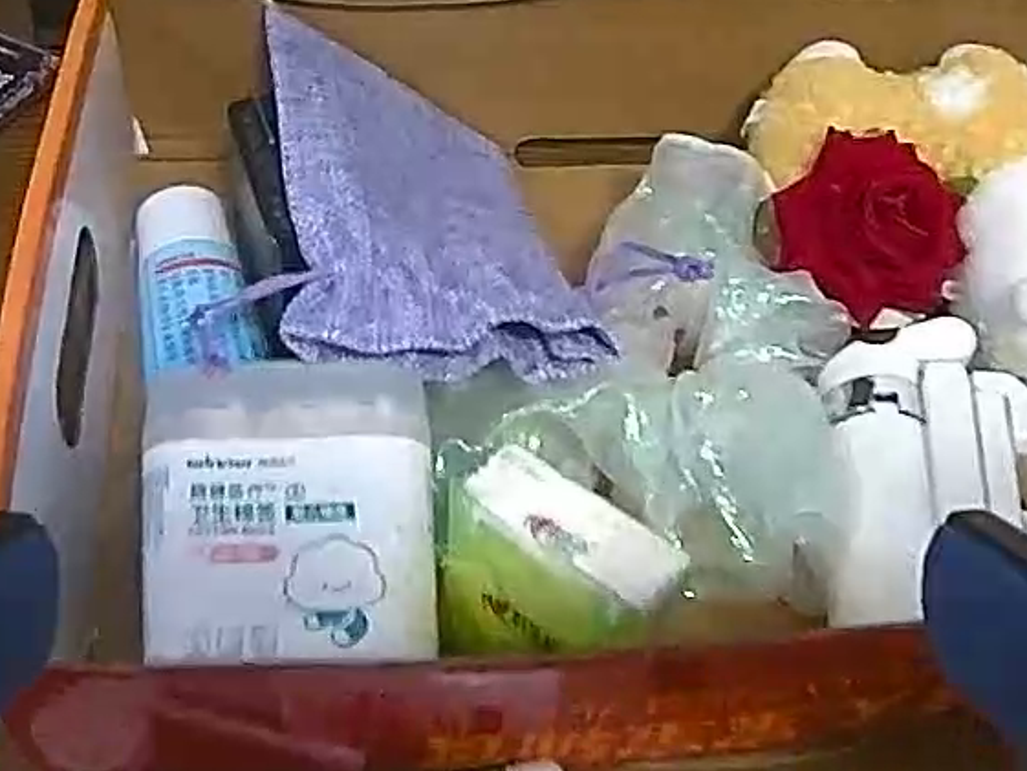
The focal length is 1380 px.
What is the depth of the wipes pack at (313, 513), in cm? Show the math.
Real span ≈ 6.3 cm
Opposite edges: (140, 513), (432, 513)
Span in pixels = 432 - 140 = 292 px
Depth = focal length × real span / span in pixels = 1380 × 6.3 / 292 = 29.8 cm
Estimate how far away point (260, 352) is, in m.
0.310
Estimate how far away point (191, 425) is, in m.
0.289
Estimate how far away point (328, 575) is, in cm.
27.4
